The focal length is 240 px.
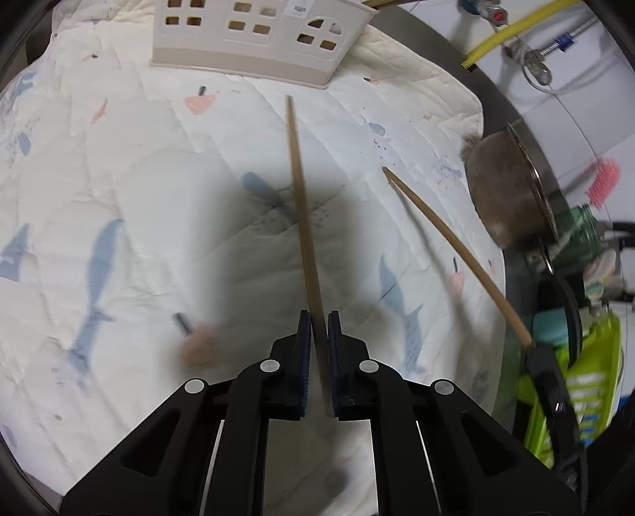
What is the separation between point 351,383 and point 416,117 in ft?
1.08

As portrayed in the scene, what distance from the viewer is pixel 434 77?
263 mm

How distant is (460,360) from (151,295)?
241 mm

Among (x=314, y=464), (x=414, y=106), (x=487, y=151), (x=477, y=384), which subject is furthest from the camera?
(x=414, y=106)

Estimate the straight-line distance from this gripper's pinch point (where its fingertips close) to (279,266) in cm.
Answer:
3.9

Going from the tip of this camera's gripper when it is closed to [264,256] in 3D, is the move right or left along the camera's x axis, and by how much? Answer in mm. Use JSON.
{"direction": "left", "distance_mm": 32}

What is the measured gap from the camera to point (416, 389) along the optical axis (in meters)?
0.07

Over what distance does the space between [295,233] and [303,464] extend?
5.81 inches

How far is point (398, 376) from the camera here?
70mm

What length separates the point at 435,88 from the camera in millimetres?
277

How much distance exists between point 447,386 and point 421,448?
0.03 meters

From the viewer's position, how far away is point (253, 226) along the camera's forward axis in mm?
142

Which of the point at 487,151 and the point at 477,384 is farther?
the point at 487,151

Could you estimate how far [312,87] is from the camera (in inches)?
8.05

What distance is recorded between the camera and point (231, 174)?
14.5 centimetres

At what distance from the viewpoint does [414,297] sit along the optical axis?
0.17 meters

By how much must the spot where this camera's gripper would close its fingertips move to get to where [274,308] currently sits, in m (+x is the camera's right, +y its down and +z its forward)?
(-0.025, -0.006, 0.003)

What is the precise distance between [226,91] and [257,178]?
9.6cm

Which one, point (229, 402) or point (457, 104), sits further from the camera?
point (457, 104)

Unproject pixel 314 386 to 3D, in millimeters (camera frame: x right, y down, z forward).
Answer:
(-3, 75, 127)

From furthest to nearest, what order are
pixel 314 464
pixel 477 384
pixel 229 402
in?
pixel 477 384 → pixel 314 464 → pixel 229 402

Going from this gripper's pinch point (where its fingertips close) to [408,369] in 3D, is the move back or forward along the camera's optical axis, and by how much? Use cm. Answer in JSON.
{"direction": "forward", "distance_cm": 2.6}

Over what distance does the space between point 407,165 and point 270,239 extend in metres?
0.16

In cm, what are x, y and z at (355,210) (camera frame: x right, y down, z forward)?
(2.6, -3.4, 17.7)

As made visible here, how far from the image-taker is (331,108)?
0.673 feet

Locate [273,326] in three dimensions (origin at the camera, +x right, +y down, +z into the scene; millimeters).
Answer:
(-26, 39, 130)
